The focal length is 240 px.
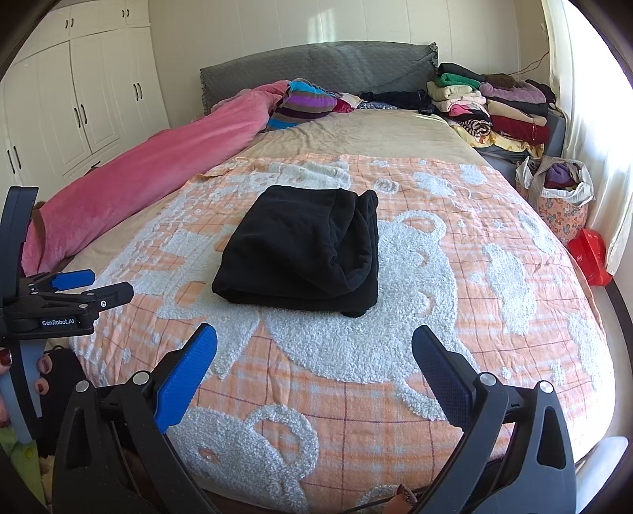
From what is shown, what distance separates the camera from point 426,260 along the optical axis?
0.331 meters

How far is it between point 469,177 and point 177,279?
0.728 metres

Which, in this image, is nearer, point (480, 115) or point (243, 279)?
point (243, 279)

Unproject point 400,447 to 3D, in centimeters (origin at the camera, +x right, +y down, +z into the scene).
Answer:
(7.9, 17.1, 16.2)

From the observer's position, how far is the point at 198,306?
306 mm

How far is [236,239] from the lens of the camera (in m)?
0.316

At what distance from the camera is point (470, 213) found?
1.350 feet

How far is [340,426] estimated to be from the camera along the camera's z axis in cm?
18.7

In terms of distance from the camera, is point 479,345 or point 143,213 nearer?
point 479,345

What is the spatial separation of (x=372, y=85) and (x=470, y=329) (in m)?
2.008

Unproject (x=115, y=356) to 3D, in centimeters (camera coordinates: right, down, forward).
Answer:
(-30.0, 14.5, 25.3)

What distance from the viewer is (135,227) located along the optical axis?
1.742 ft

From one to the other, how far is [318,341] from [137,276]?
369 millimetres

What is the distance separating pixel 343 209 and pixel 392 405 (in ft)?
0.865

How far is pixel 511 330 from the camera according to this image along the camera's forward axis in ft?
0.726

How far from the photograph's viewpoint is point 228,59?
166.8 cm

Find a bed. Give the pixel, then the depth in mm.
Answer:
(356, 135), 907 mm

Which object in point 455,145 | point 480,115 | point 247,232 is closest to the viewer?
point 247,232
